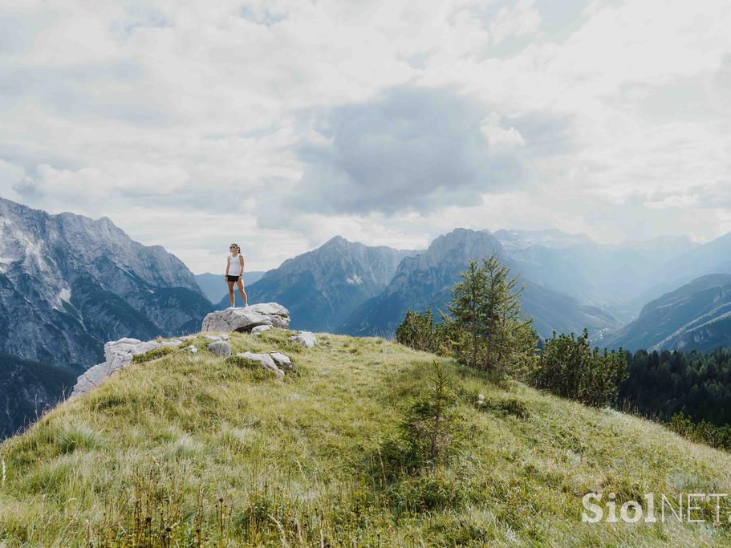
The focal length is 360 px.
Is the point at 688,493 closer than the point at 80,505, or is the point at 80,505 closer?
the point at 80,505

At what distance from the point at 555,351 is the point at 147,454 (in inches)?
1995

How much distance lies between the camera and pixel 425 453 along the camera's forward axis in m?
9.42

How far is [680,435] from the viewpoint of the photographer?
18470 millimetres

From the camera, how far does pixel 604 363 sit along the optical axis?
162 ft

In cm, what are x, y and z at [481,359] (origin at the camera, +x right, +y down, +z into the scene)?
(737, 560, 2324)

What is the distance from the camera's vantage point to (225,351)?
656 inches

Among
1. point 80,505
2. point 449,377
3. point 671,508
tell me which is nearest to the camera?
point 80,505

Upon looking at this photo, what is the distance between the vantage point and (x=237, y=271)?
22.7 meters

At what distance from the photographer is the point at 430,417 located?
10202 millimetres

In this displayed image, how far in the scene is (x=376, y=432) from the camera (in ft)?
36.3

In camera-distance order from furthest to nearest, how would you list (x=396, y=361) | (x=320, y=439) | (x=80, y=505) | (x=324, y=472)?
(x=396, y=361), (x=320, y=439), (x=324, y=472), (x=80, y=505)

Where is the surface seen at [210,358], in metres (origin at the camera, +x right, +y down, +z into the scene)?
(-6.91, 3.82, 15.49)

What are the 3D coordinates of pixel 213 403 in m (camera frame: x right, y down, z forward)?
(-5.06, 4.35, 11.58)

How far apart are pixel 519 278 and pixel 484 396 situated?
10.1 m

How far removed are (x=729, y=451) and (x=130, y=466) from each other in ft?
79.3

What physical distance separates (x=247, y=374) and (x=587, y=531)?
12.4m

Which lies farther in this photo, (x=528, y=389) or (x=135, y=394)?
(x=528, y=389)

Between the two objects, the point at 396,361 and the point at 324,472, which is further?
the point at 396,361

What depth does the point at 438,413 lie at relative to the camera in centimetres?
981

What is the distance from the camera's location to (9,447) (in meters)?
7.37

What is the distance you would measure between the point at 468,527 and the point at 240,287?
19.8m

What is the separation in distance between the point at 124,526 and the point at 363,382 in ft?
40.3
